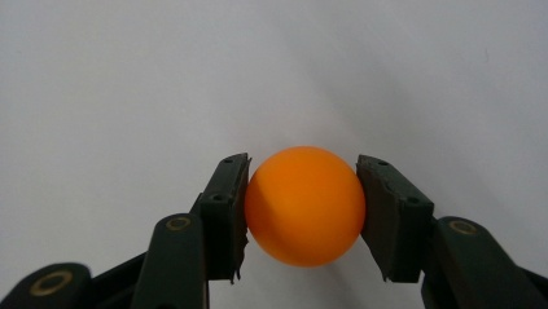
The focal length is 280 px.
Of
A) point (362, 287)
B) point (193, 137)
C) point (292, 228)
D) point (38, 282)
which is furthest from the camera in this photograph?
point (193, 137)

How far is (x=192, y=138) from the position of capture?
0.509 ft

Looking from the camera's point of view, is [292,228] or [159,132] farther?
[159,132]

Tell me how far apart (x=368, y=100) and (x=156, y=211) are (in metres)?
0.128

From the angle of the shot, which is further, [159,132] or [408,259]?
[159,132]

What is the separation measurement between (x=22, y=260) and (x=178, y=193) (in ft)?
0.301

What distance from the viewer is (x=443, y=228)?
0.213 ft

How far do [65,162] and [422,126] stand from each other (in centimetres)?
19.8

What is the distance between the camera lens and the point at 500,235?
0.135 metres

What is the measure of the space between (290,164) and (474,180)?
111 mm

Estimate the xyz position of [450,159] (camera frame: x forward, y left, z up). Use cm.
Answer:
(14.3, -9.0, -0.3)

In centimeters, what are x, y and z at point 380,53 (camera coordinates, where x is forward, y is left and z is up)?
(15.7, -5.9, 5.6)

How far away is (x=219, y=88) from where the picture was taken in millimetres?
160

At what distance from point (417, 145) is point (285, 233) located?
101 mm

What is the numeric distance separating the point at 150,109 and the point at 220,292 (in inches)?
4.19

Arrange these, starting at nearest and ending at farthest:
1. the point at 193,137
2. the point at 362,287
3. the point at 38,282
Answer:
the point at 38,282 → the point at 362,287 → the point at 193,137

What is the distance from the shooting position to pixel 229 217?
0.072 meters

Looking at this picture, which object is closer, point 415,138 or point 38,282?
point 38,282

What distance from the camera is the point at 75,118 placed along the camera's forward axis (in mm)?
163

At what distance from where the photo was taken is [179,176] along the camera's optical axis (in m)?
0.152

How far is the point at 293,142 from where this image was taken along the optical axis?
150 mm

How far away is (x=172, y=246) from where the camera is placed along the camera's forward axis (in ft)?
0.198

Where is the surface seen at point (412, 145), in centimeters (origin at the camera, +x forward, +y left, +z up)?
(14.6, -7.2, 0.5)
